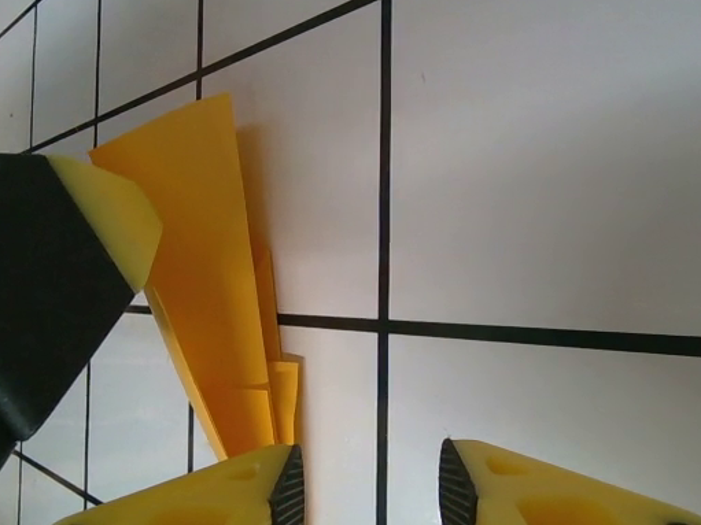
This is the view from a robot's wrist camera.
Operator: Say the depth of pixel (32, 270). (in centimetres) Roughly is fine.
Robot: about 11 centimetres
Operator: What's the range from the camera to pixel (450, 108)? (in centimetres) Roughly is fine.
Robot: about 14 centimetres
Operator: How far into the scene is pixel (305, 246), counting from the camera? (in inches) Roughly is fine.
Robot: about 7 inches
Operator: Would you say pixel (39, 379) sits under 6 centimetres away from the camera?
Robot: nope
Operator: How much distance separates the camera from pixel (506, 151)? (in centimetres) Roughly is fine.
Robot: about 13 centimetres
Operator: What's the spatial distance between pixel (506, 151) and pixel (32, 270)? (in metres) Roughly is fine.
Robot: about 0.11 metres
